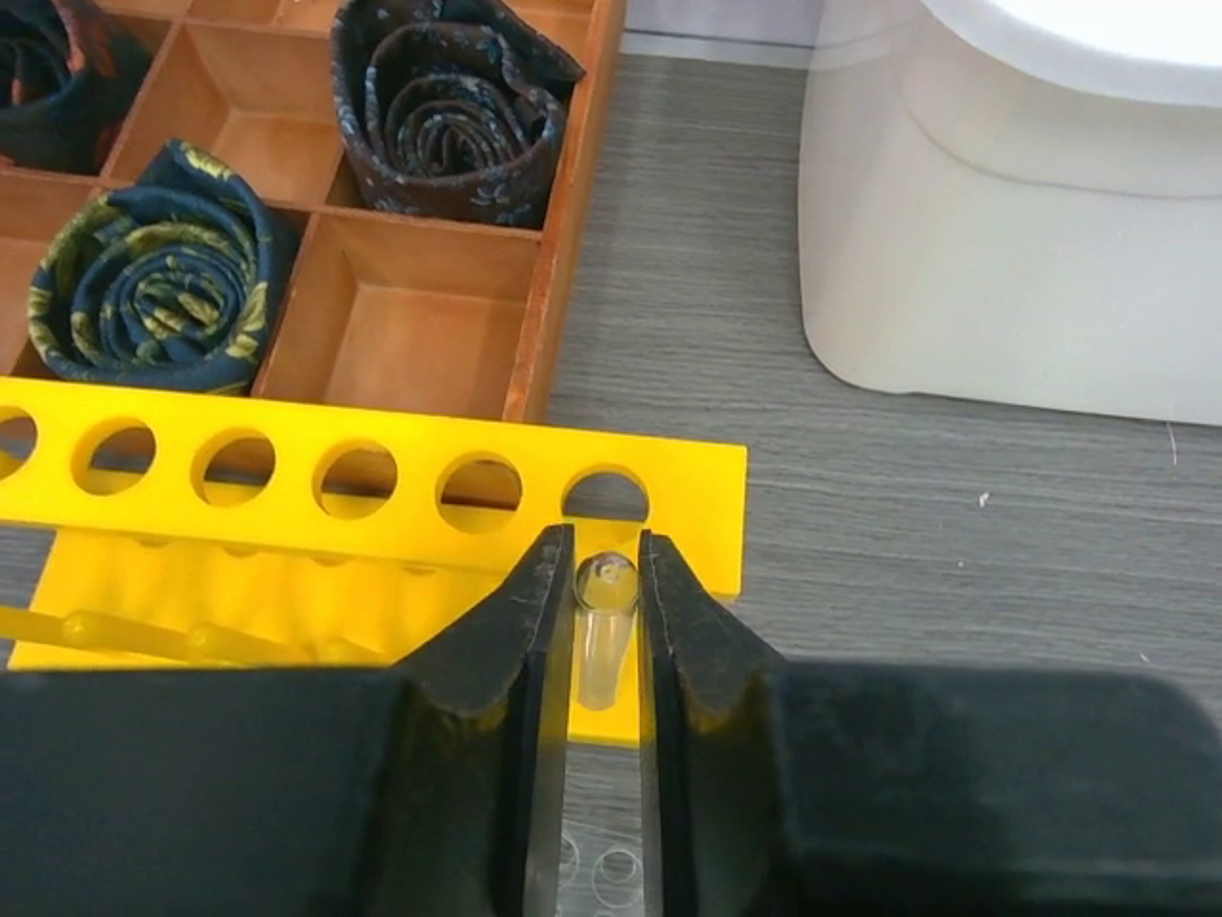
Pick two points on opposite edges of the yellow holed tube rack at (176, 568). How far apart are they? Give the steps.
Physical size ≈ 18.3 cm
Edge pixels: (20, 523), (743, 523)
Size in the image = 743 - 20 = 723 px
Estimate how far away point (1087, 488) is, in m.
0.284
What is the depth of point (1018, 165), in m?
0.169
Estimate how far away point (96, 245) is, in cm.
26.1
